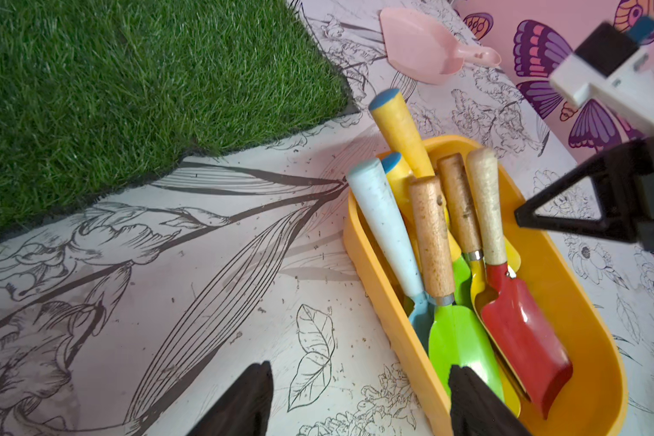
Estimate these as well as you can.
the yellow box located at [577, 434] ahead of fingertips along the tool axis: 0.05 m.
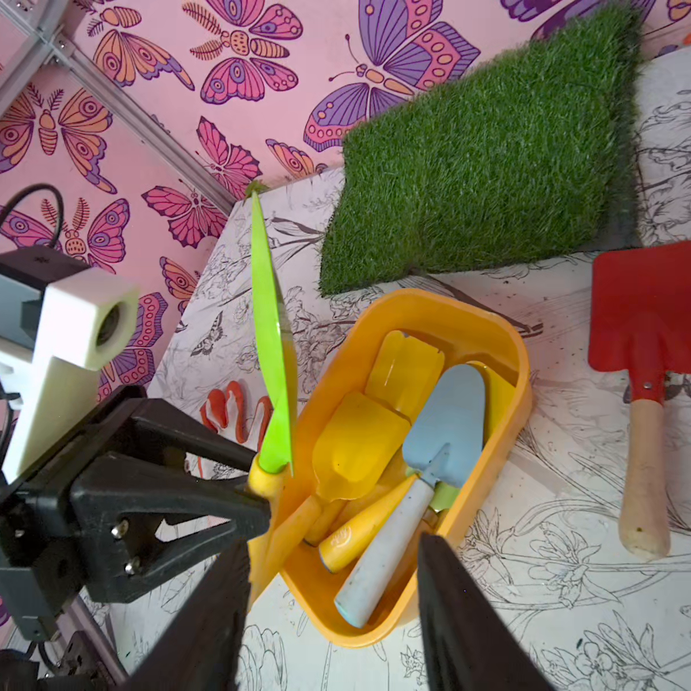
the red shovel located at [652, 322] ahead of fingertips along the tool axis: 0.19 m.
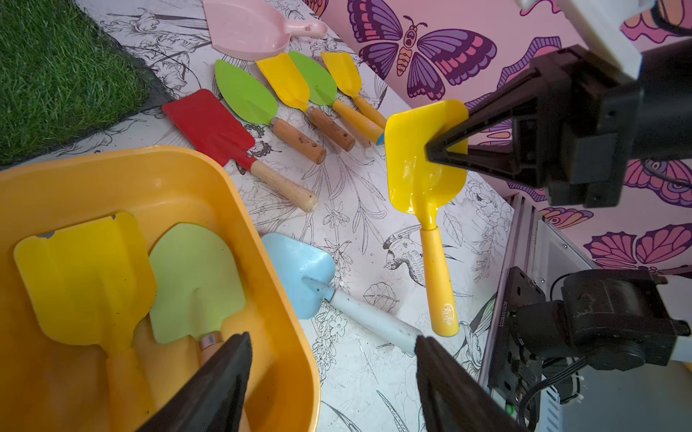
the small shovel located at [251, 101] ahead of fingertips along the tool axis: 0.30 m.
